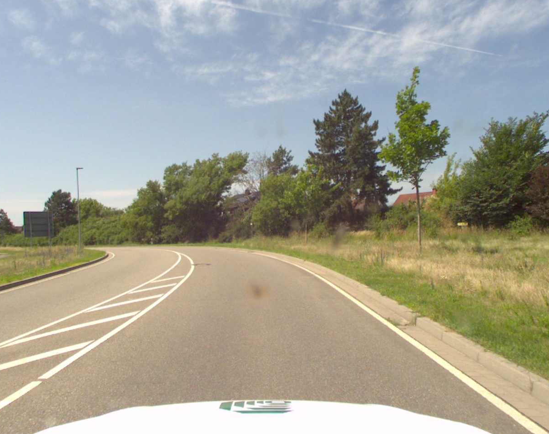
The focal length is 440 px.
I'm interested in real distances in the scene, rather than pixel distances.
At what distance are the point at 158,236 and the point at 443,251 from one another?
52.1 m

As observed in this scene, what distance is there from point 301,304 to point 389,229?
28891mm

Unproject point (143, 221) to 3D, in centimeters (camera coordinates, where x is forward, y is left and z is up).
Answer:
(6418, 1938, -65)

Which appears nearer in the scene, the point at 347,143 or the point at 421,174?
the point at 421,174

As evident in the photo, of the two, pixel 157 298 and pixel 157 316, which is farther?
pixel 157 298

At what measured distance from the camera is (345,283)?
12270 mm

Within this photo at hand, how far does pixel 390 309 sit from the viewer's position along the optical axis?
8.39 m

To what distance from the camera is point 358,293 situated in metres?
10.3

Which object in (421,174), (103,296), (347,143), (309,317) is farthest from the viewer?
(347,143)

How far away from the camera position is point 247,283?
40.9 ft

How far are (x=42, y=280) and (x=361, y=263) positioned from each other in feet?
38.5

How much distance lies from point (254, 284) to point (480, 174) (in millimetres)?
26241

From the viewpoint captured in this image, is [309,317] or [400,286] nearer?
[309,317]

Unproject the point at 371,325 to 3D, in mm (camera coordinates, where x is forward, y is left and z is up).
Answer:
(6963, -1518, -1675)

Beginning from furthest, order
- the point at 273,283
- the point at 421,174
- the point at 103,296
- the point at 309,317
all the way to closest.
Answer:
the point at 421,174 → the point at 273,283 → the point at 103,296 → the point at 309,317

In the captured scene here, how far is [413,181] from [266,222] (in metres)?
28.5

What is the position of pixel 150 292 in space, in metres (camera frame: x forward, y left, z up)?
(10.89, 3.12, -1.88)

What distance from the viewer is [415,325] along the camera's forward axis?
275 inches

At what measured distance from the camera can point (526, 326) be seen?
5.92 meters

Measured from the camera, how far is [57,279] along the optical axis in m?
16.1

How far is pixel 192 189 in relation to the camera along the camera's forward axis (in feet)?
183

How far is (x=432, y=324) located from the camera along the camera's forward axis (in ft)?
21.8

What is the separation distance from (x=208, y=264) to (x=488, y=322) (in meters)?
14.2
